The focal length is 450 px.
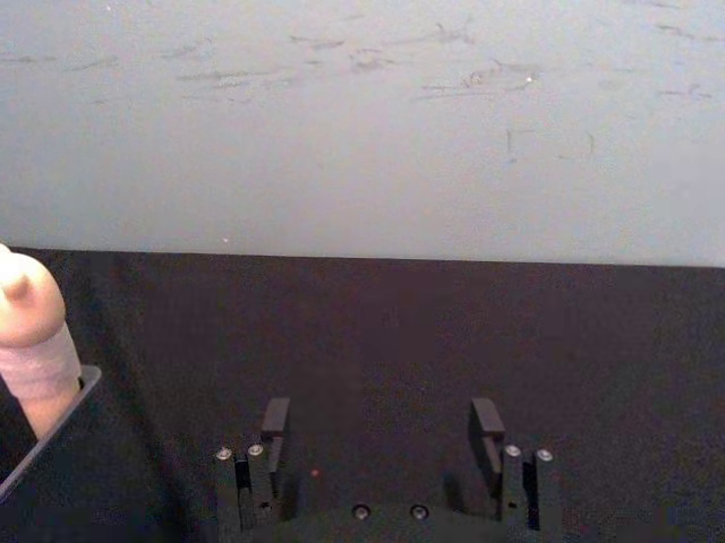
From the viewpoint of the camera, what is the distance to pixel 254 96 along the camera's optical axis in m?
0.352

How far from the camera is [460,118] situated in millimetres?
344

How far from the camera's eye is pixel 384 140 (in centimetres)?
36.0

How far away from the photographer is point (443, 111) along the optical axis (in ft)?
1.124

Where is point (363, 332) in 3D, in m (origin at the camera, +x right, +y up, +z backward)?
(0.002, -0.044, -0.324)

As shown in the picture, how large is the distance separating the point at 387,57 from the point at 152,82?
0.621ft

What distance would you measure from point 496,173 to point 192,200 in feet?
0.888

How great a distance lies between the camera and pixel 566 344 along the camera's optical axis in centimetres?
30.8

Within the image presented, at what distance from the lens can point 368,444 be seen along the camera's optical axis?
250mm

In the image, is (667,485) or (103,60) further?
(103,60)

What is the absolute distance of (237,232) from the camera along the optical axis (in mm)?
422

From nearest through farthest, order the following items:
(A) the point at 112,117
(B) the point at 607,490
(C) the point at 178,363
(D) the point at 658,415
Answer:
(B) the point at 607,490 < (D) the point at 658,415 < (C) the point at 178,363 < (A) the point at 112,117

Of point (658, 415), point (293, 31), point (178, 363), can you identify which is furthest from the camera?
point (293, 31)

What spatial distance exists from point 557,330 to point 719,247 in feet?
0.617

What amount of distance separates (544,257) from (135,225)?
1.269 feet

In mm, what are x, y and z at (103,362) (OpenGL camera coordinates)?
(-175, -62, -303)

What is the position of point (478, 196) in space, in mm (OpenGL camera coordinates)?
(100, 64, -376)

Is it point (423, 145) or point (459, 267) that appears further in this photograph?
point (459, 267)

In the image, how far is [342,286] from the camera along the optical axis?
369 mm

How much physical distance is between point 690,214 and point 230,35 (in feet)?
1.290

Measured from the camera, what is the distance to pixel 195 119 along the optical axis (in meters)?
0.368

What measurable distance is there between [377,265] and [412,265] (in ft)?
0.101
